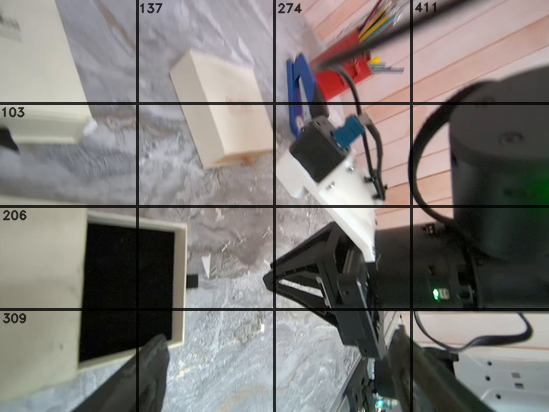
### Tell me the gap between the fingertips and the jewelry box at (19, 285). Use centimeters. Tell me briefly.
I estimate 11.1 cm.

